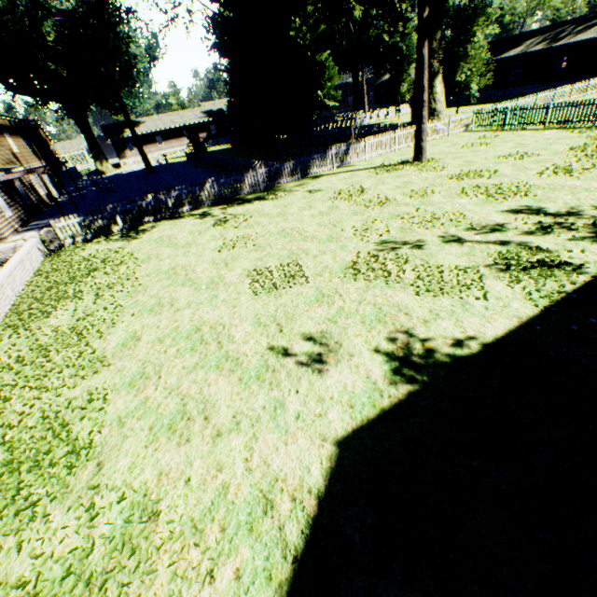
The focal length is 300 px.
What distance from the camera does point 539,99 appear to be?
977 inches

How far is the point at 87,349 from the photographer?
6566 mm

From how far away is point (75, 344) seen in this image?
684 centimetres

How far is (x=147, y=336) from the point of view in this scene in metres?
6.66

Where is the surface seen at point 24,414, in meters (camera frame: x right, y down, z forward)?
(-4.74, 2.01, 5.17)

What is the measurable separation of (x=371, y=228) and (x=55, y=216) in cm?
2369

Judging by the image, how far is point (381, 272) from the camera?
286 inches

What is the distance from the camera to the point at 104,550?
3.20m

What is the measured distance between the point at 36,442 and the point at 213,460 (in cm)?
302

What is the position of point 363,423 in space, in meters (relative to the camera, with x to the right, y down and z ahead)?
(0.87, 1.69, 4.02)

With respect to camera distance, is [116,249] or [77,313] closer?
[77,313]

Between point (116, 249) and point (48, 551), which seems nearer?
point (48, 551)

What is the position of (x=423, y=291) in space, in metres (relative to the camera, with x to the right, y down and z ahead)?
(2.64, -0.15, 6.32)

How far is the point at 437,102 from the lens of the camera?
2681cm

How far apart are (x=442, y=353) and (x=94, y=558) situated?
5177 millimetres

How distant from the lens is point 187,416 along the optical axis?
4617mm

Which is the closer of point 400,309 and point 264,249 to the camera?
point 400,309

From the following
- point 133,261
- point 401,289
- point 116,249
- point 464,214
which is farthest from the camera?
point 116,249

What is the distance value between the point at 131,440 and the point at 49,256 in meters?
12.8

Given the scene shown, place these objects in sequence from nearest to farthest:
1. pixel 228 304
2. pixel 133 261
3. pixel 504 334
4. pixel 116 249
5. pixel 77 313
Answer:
pixel 504 334 < pixel 228 304 < pixel 77 313 < pixel 133 261 < pixel 116 249

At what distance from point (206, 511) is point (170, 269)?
781 cm

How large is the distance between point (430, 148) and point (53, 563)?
23.2 meters

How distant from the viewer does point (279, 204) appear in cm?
1409
